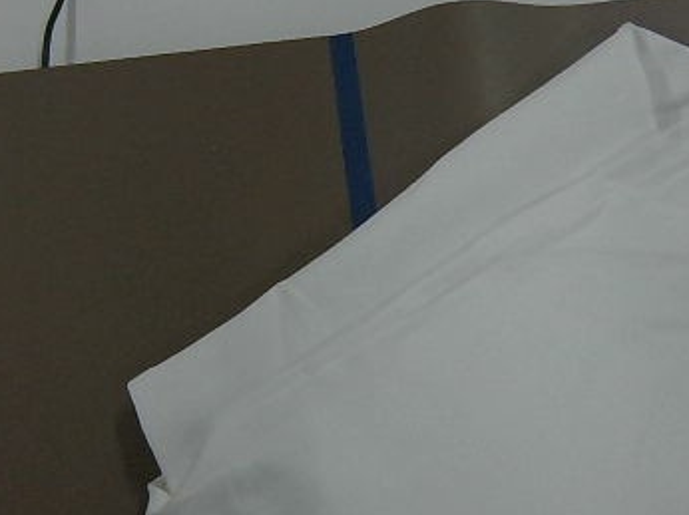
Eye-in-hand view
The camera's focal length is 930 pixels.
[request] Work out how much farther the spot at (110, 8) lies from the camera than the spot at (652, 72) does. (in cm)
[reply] 16.4
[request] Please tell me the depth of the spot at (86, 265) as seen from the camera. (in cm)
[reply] 35.1
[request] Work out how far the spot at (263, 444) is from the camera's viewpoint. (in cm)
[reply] 31.6
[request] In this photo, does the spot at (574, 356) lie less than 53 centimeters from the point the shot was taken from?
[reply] Yes.
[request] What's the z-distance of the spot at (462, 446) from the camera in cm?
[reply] 31.0
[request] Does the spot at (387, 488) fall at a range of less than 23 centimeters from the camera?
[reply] No.
